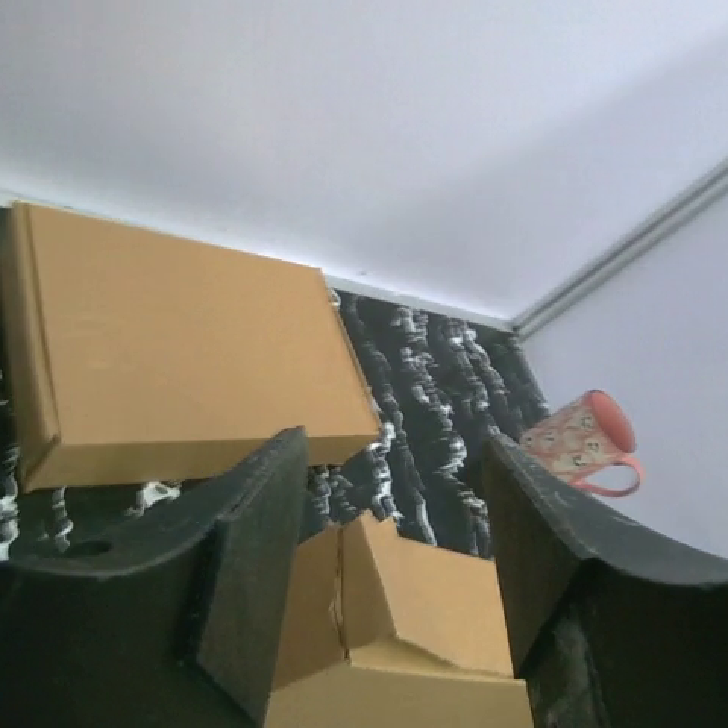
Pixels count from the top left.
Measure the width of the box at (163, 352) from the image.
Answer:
About 7.4 in.
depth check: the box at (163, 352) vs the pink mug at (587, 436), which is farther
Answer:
The pink mug is the more distant one.
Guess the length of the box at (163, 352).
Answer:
Around 10.4 in, longest side.
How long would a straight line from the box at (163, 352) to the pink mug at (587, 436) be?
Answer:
About 18.9 in, straight-line.
